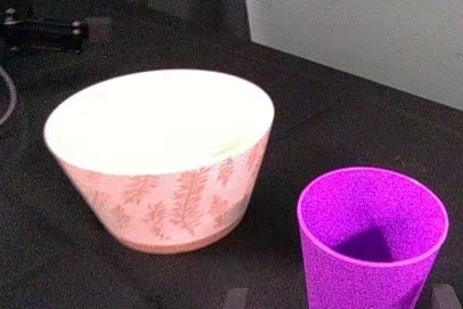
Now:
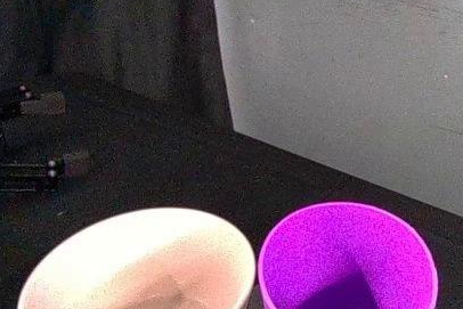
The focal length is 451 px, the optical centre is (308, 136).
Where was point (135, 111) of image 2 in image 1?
[157, 24]
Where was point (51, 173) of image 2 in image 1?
[76, 32]
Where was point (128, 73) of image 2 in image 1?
out of view
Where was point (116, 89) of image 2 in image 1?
[139, 6]
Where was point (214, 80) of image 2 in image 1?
[236, 7]
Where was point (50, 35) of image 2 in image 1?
out of view
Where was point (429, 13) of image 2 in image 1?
out of view
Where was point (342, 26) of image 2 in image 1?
out of view
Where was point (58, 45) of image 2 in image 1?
out of view
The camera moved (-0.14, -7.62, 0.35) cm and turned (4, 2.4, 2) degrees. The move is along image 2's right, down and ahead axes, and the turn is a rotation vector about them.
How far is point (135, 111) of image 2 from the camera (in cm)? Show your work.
Same point in image 1: (157, 24)
Lens distortion: small
With the camera's turn undone = (157, 24) rotated by (-4, -2.4, -2) degrees = (135, 61)
Disparity in y = 61 - 111 = -50 px
Pixels from centre = 61 - 136 = -75 px
Depth = (focal length * move down - pixels from centre * move ahead) / disparity = (451 * (-7.62) - (-75) * 0.35) / (-50) = (-3436.62 - (-26.25)) / (-50) = -3410.37 / (-50) = 68.2 cm
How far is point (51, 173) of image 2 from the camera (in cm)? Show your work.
Same point in image 1: (76, 32)
Lens distortion: small
With the camera's turn undone = (76, 32) rotated by (-4, -2.4, -2) degrees = (52, 71)
Disparity in y = 71 - 173 = -102 px
Pixels from centre = 71 - 136 = -65 px
Depth = (focal length * move down - pixels from centre * move ahead) / disparity = (451 * (-7.62) - (-65) * 0.35) / (-102) = (-3436.62 - (-22.75)) / (-102) = -3413.87 / (-102) = 33.5 cm
